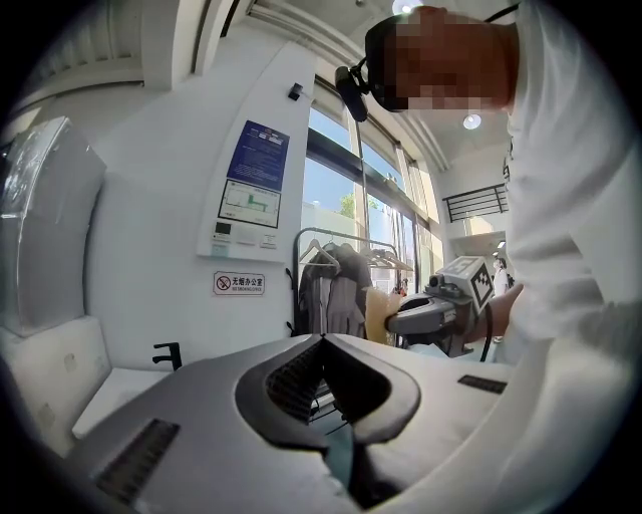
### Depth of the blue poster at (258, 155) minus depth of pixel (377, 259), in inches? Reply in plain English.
Around -13.7in, I think.

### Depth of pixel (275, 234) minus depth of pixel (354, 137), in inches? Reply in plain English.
Around -39.6in, I think.

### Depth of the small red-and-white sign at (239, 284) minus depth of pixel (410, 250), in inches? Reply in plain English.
Around -67.8in, I think.

